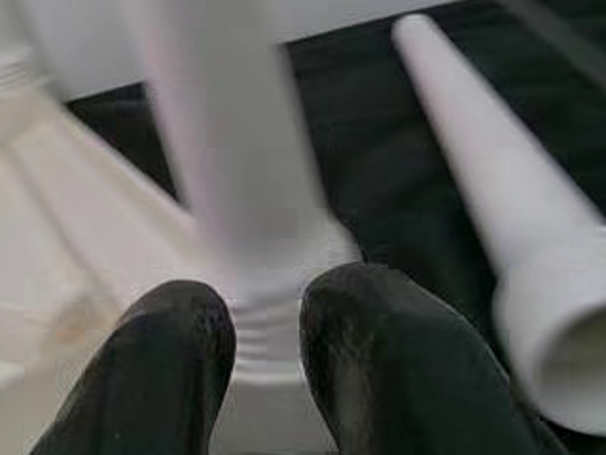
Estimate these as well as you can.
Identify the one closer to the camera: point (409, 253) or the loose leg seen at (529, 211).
The loose leg seen at (529, 211), I think.
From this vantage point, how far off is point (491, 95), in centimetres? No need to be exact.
38 centimetres.
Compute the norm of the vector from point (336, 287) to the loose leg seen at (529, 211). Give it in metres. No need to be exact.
It comes to 0.17 metres.
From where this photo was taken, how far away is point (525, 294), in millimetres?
Maybe 215 millimetres.
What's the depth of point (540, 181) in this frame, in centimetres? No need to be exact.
Around 27 centimetres.
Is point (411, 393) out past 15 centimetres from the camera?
nope
